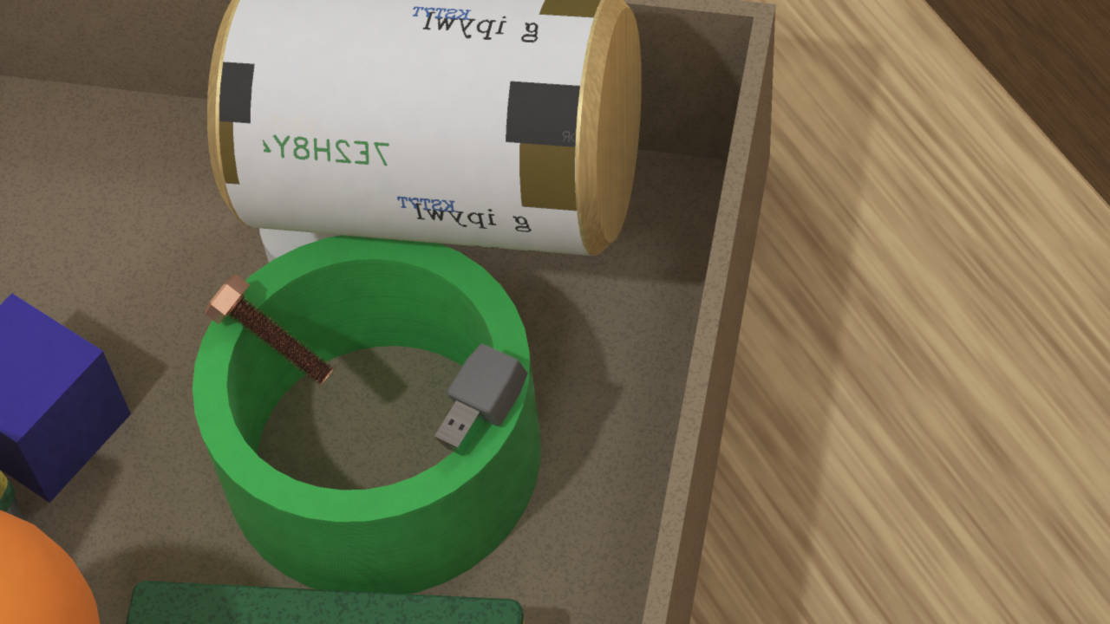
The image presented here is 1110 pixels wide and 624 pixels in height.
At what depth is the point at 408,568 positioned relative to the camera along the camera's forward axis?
615mm

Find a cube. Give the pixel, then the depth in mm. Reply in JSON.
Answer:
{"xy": [51, 399], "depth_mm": 627}

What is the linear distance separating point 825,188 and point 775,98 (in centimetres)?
4.0

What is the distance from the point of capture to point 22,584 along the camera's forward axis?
50.6 cm

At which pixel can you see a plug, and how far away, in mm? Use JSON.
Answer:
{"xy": [480, 396], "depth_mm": 592}

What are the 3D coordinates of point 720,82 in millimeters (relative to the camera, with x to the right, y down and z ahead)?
(51, -71, 672)

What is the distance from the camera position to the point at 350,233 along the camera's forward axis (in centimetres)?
62.2

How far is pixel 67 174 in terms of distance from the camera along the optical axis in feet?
2.355

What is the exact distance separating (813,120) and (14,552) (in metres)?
0.317

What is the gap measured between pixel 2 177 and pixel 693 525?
27.5cm

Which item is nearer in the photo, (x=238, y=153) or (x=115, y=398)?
(x=238, y=153)

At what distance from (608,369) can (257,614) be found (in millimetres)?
136

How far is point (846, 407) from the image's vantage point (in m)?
0.656

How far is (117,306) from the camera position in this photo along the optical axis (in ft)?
2.258

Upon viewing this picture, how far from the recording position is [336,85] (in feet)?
1.937

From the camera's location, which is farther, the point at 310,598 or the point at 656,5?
the point at 656,5

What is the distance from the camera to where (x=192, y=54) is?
712mm

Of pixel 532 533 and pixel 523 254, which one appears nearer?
pixel 532 533

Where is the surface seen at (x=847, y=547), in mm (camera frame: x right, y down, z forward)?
(85, 68, 631)
